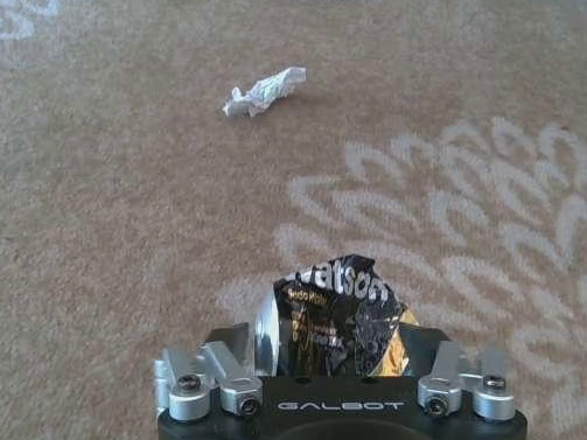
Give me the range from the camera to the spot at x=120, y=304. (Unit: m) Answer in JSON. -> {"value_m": 0.259}
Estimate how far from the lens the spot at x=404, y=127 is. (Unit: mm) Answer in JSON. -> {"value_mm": 375}
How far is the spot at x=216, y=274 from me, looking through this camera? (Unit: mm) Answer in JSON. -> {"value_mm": 275}
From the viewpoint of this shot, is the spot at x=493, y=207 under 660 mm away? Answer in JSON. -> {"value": true}
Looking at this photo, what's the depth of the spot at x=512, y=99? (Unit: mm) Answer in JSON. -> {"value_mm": 411}
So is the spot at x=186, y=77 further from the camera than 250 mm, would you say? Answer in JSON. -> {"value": true}
